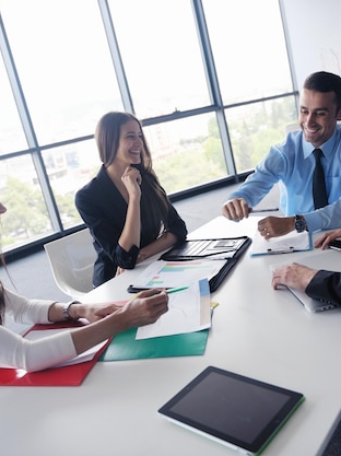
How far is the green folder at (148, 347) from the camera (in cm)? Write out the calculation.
Edge pixels: (107, 347), (207, 340)
Physical size ≈ 27.8 cm
Size in pixels = √((207 - 107)² + (347 - 340)²) = 100 px
Focal length ≈ 420 px
Distance from the camera = focal length × physical size / size in pixels = 420 × 27.8 / 100 = 116.8 cm
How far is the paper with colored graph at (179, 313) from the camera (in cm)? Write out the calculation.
Edge pixels: (137, 329), (211, 317)
Physical size ≈ 23.1 cm
Size in pixels = √((211 - 137)² + (329 - 317)²) = 75 px
Distance from the camera = focal length × physical size / size in pixels = 420 × 23.1 / 75 = 129.4 cm
